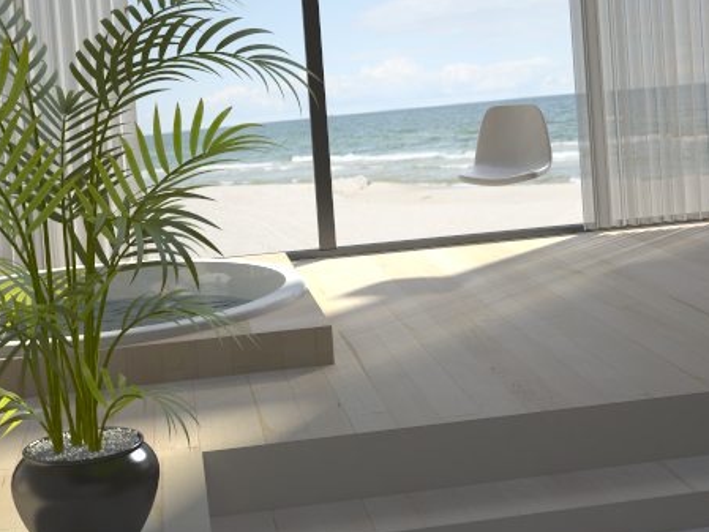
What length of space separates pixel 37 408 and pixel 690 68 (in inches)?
149

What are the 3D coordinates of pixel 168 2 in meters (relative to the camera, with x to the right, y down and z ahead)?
(-2.21, -3.12, 16.40)

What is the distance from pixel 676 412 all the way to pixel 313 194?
43.6 ft

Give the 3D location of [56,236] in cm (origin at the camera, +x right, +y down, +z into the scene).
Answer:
(-135, -14, 639)

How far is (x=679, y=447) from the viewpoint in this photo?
387cm

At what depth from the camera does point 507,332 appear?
4795 mm

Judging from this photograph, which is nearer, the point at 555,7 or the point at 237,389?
the point at 237,389

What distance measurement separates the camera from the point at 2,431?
4.04 m

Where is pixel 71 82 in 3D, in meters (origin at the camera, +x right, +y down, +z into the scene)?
(-1.28, -0.83, 6.31)

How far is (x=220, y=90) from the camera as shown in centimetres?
1668

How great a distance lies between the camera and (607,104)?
670 centimetres

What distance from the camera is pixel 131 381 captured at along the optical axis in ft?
14.6

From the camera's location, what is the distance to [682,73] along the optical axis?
6717 mm

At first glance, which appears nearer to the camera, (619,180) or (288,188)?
(619,180)

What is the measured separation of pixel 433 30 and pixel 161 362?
41.9 ft

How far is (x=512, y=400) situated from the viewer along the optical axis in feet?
12.9

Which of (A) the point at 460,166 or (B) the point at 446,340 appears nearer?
(B) the point at 446,340

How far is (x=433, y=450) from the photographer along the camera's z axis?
3.77 metres

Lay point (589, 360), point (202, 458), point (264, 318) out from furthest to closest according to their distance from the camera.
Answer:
1. point (264, 318)
2. point (589, 360)
3. point (202, 458)

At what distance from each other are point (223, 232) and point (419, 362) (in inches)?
497

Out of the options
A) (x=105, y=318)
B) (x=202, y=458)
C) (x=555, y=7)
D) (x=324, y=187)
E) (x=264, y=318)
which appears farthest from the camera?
(x=555, y=7)

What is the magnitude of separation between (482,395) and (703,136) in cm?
321

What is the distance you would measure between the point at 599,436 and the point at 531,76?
43.7ft
